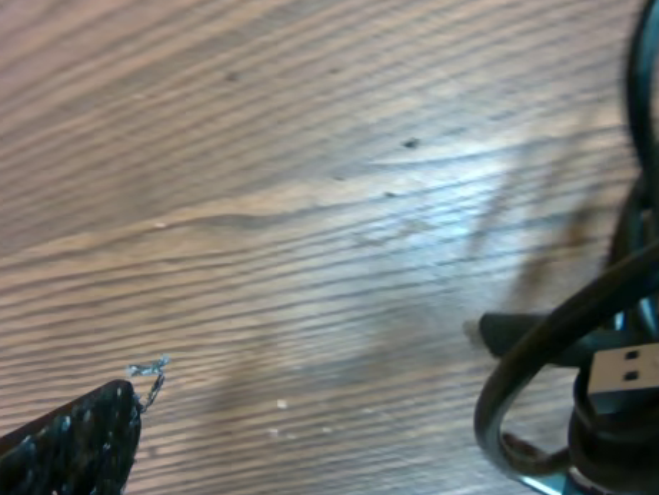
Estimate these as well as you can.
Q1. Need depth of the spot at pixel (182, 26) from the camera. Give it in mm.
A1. Around 211 mm

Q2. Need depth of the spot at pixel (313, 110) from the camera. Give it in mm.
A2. Around 194 mm

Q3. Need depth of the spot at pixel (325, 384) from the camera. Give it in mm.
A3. Around 177 mm

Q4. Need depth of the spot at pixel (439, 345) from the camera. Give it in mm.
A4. Around 172 mm

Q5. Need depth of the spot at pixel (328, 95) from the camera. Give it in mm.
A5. Around 194 mm

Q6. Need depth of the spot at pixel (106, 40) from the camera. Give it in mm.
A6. Around 216 mm

